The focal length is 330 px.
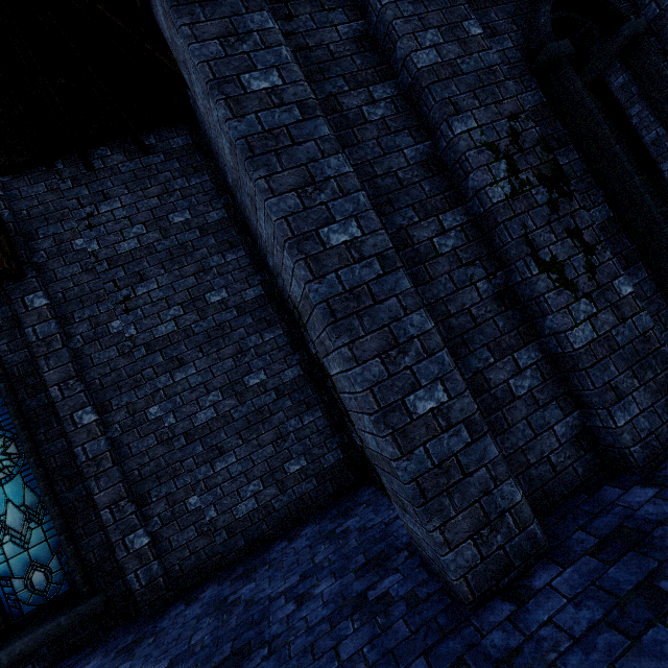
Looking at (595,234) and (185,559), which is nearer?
(595,234)

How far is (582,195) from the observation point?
3.64m

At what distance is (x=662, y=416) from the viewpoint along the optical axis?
2.97 metres

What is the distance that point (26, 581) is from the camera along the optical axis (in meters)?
4.88

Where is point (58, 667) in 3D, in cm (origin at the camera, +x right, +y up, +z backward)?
(-369, -447, -448)

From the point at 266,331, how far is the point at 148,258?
230 cm

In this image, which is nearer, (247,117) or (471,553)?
(471,553)

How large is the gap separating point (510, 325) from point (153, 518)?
17.9 feet

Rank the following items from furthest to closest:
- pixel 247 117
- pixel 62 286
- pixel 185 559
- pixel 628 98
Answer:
pixel 62 286
pixel 185 559
pixel 628 98
pixel 247 117

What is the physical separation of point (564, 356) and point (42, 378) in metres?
6.96

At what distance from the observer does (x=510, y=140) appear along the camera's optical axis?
10.6 ft

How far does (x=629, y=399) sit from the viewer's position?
2941mm

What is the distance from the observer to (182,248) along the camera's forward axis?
572 cm

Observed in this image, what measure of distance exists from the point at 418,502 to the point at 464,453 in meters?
0.52

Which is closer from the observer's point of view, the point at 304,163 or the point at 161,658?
the point at 304,163

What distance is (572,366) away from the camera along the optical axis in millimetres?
3018

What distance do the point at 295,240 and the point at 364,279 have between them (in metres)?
0.62

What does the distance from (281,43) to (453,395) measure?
11.0 ft

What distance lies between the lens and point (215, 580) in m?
4.73

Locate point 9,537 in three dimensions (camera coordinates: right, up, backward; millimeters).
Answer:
(-4787, -2999, -4934)

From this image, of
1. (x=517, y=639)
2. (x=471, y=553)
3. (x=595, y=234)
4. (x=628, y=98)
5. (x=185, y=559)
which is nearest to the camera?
(x=517, y=639)

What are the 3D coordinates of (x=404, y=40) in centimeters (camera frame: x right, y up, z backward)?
(68, 282, -321)

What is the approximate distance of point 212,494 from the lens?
16.9 ft
